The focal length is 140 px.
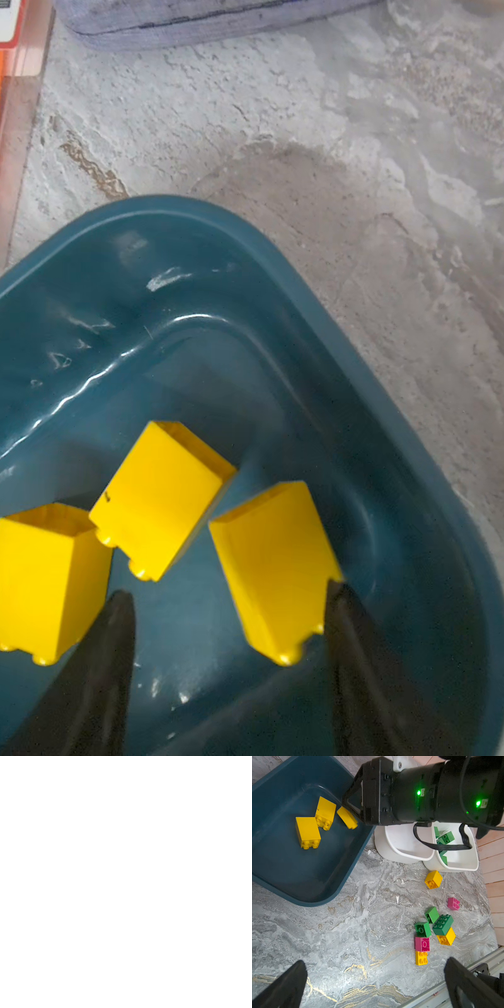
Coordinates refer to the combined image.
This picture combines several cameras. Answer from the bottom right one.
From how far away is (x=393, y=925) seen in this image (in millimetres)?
342

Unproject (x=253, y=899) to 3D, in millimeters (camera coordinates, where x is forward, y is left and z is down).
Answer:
(211, 190, 26)

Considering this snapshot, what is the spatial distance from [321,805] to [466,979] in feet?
1.00

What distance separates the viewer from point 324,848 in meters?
0.28

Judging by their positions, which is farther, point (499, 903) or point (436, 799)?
point (499, 903)

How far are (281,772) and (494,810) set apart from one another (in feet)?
0.91

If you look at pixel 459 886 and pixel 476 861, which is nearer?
pixel 476 861

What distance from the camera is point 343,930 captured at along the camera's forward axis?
27.5 cm

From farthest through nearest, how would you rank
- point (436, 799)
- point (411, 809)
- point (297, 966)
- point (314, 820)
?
point (314, 820) → point (411, 809) → point (436, 799) → point (297, 966)

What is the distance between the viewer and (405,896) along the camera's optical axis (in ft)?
1.26

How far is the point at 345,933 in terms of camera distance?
0.28 metres

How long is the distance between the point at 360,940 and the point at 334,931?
57 millimetres

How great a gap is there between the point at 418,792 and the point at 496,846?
2.486 feet

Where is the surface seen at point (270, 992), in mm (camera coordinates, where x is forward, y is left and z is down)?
(65, 52, 49)

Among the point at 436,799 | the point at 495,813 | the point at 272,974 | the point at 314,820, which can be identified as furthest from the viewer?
the point at 314,820

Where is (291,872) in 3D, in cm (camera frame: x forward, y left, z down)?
(24.3, 15.1, -1.4)

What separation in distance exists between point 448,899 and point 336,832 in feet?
1.34

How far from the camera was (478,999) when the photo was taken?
64mm

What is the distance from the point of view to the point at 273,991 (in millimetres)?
65

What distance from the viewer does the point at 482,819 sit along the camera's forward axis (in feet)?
0.46

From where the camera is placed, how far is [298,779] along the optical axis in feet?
0.84

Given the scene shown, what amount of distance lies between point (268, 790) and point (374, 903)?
259 millimetres

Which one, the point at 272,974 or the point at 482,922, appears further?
the point at 482,922
